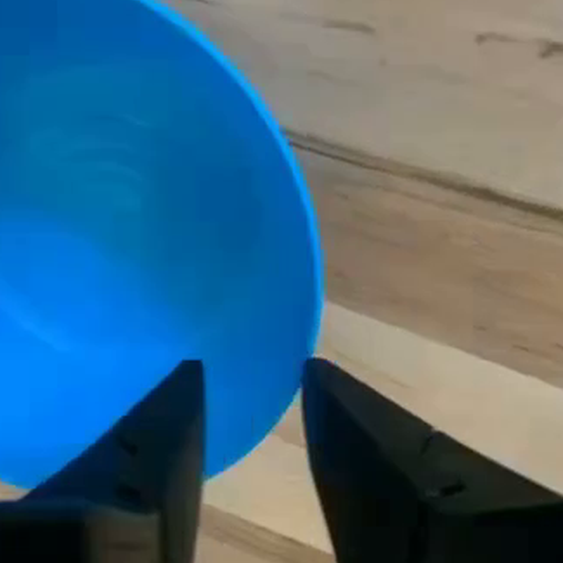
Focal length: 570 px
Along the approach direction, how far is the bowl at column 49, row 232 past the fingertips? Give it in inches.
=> About 2.3in, forward only.
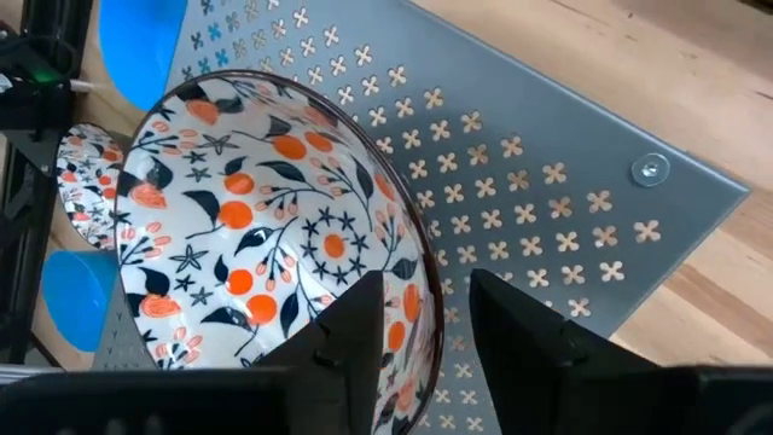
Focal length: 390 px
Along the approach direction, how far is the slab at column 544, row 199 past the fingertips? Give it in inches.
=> About 1.0in, forward only.
